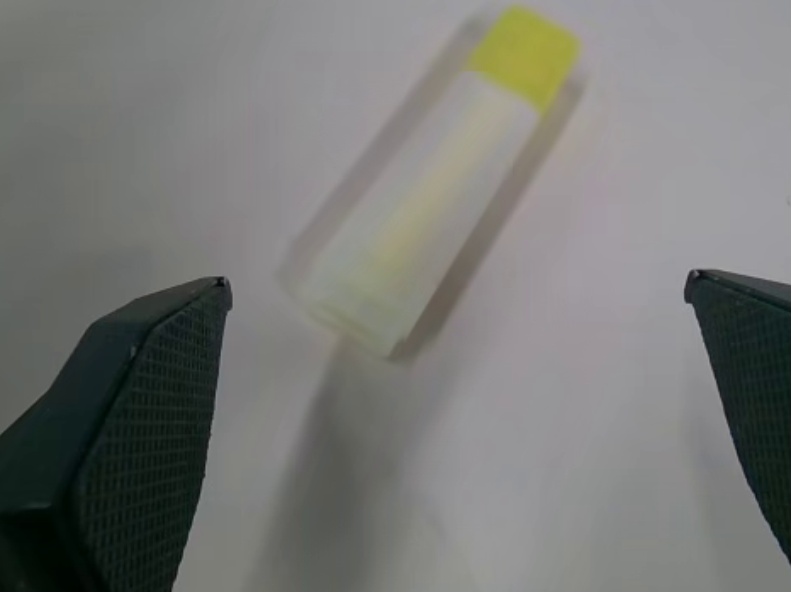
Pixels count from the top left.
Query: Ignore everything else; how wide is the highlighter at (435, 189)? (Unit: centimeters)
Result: 2.5
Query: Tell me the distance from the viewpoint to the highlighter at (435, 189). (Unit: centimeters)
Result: 15.3
